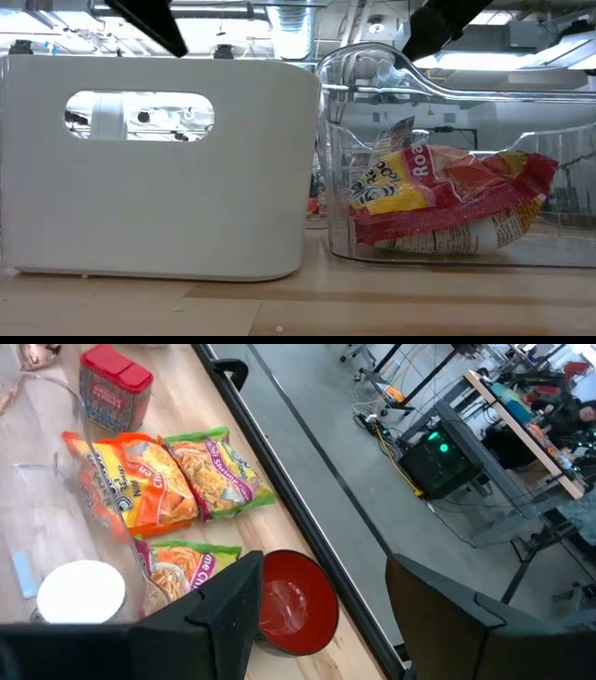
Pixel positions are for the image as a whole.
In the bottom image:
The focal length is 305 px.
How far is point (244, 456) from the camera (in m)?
0.50
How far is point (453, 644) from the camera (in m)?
0.07
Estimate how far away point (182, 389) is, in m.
0.50
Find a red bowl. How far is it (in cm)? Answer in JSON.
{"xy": [294, 606], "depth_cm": 35.6}
